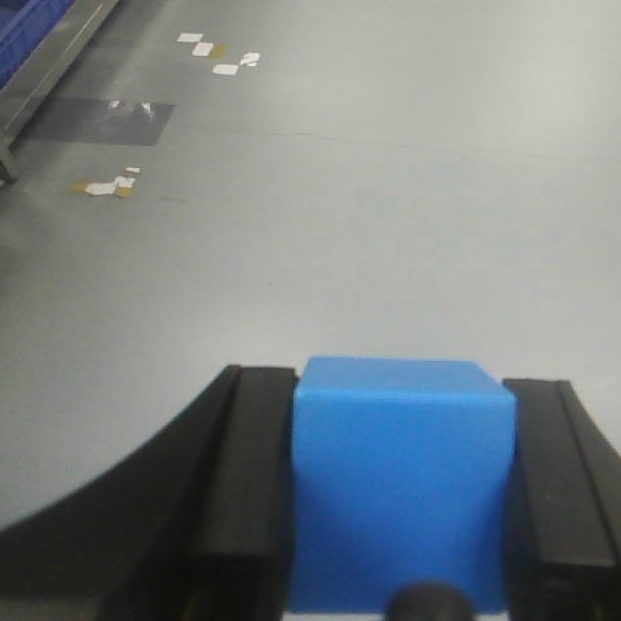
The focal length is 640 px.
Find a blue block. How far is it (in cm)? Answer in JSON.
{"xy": [403, 480], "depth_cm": 9.4}
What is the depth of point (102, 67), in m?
2.669
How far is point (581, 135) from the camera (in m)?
2.103
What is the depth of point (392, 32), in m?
2.667
